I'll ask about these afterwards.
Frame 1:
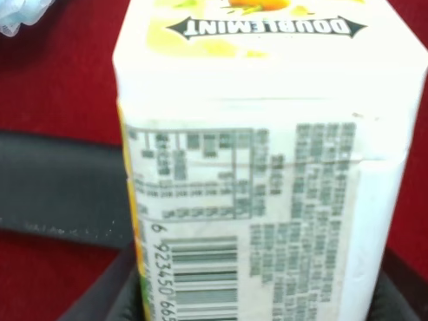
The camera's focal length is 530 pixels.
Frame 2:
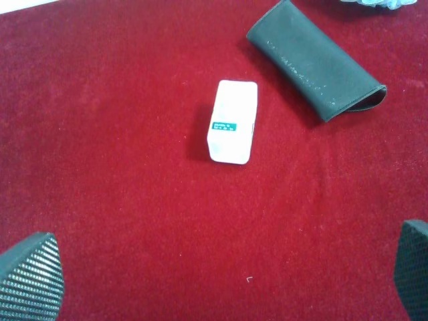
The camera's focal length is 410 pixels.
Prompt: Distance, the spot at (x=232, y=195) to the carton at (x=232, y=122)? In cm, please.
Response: approx. 7.3 cm

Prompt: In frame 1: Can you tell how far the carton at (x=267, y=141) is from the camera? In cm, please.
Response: approx. 6.9 cm

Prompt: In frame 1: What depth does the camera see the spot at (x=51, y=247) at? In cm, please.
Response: approx. 38.8 cm

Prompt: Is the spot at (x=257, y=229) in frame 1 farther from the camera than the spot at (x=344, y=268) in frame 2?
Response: no

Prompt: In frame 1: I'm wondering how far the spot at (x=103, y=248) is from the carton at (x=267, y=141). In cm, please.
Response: approx. 32.8 cm

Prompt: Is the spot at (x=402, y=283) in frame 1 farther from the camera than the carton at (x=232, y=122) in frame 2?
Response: no

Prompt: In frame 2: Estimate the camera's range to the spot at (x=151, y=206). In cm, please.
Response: approx. 40.2 cm

